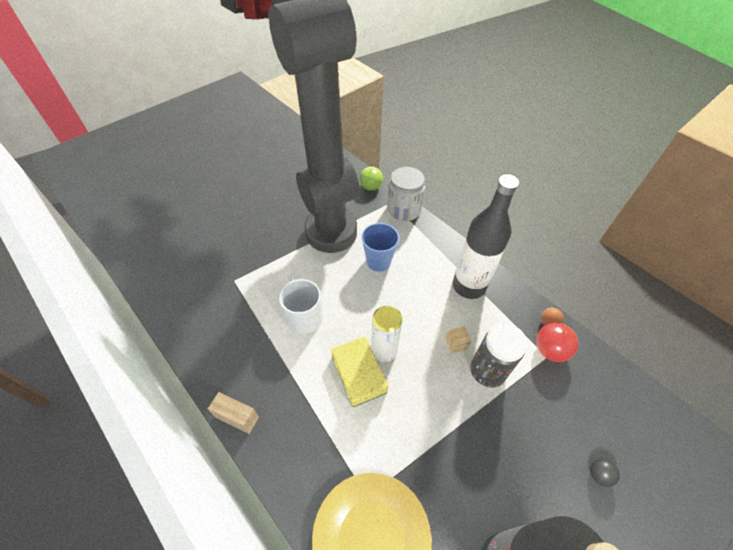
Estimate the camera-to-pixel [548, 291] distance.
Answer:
1.84 m
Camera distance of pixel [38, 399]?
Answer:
1.47 m
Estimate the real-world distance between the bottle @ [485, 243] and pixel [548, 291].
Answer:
1.23 m
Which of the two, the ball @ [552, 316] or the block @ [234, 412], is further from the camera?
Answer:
the ball
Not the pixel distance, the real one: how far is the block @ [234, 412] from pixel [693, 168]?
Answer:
1.76 m
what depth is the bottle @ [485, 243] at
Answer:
0.76 m
